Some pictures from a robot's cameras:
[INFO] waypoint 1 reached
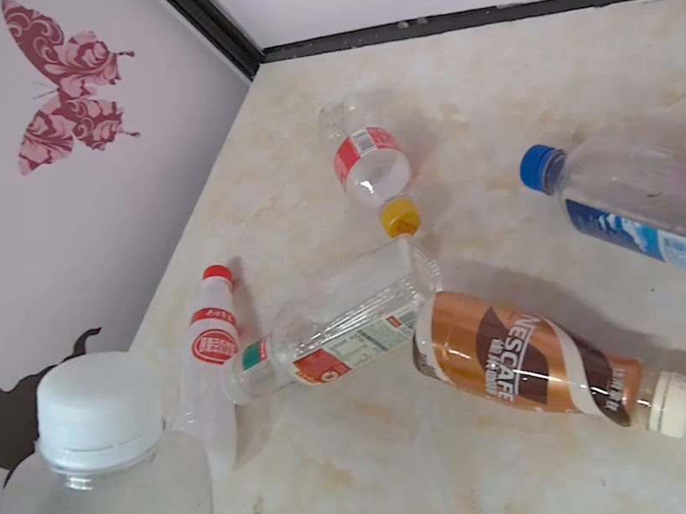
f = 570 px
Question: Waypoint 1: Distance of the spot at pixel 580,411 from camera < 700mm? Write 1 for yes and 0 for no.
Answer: 1

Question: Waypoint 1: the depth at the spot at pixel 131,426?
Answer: ~159mm

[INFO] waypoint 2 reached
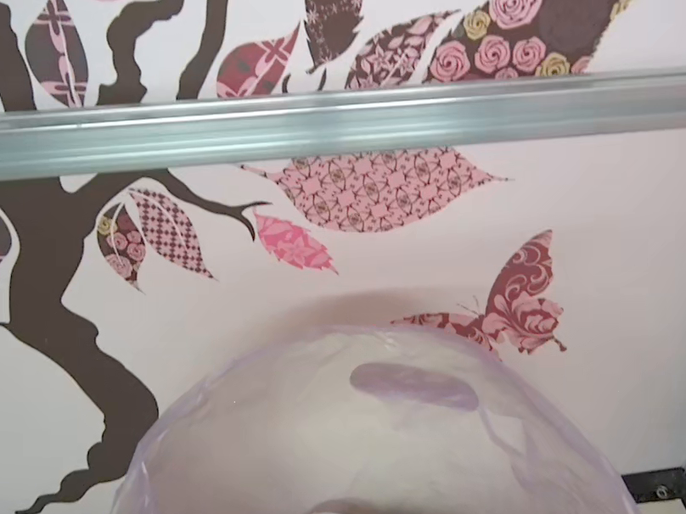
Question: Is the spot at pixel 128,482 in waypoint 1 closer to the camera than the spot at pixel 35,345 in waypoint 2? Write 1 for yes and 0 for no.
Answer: 1

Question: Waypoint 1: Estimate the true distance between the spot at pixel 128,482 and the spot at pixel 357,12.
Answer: ~615mm

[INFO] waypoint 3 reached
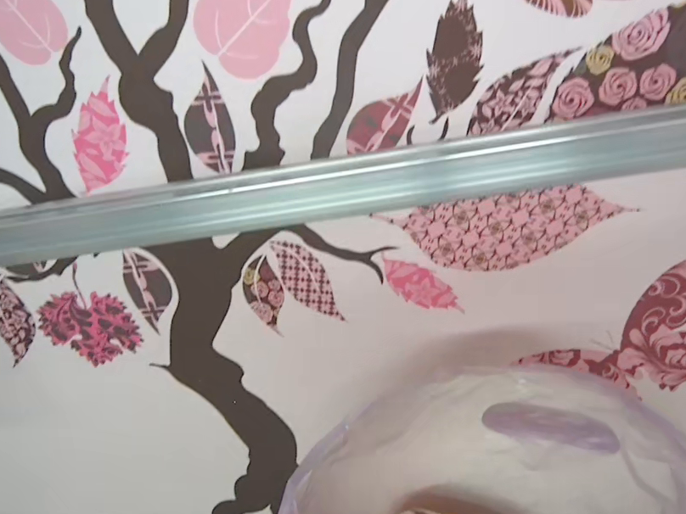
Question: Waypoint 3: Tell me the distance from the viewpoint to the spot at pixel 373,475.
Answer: ~377mm

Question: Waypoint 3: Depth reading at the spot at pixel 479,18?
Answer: ~340mm

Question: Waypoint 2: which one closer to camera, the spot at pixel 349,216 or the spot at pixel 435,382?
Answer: The spot at pixel 435,382

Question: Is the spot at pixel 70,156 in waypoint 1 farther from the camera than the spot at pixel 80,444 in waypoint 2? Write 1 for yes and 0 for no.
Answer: 1

